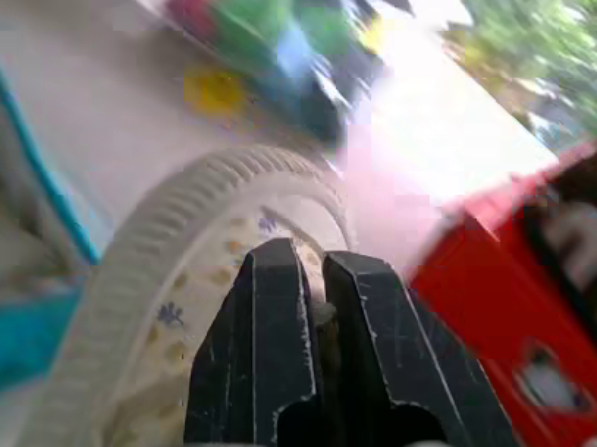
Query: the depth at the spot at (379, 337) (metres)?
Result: 0.069 m.
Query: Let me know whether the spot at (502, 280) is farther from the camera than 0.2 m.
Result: Yes.
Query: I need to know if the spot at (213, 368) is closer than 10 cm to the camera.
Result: Yes.
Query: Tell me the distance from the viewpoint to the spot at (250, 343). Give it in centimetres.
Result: 6.9 cm.
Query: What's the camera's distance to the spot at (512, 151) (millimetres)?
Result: 511 mm.
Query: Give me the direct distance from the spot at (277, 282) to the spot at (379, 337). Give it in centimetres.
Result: 1.8 cm.
